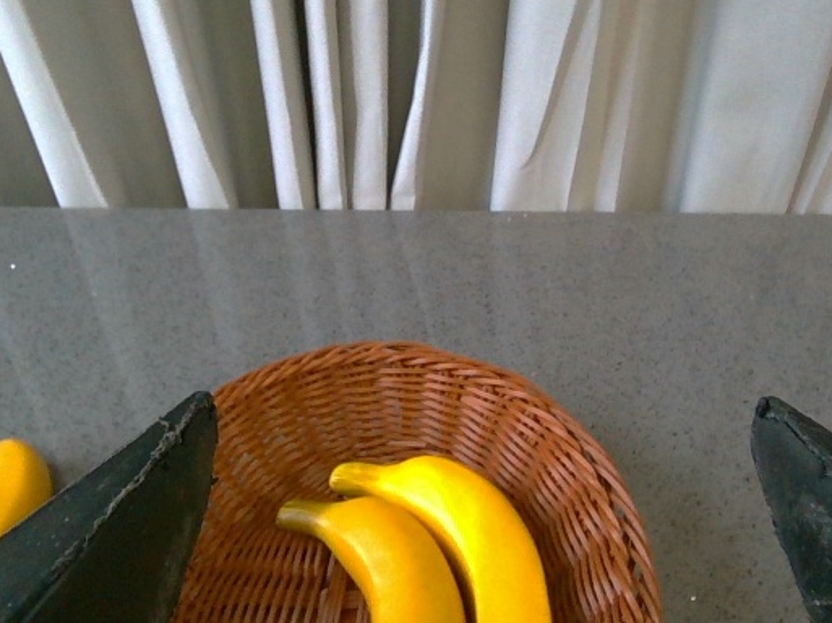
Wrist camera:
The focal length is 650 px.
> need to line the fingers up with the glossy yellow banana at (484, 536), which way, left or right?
right
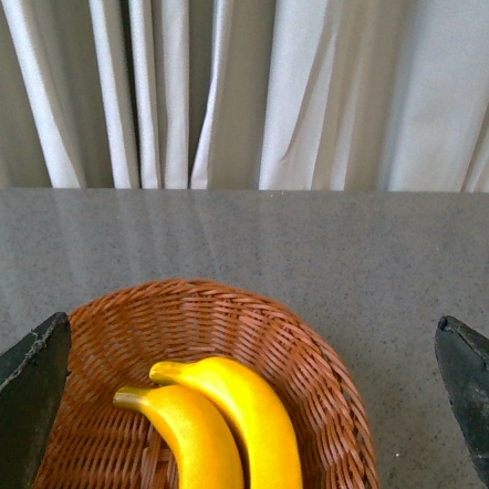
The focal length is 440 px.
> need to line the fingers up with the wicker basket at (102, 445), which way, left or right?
left
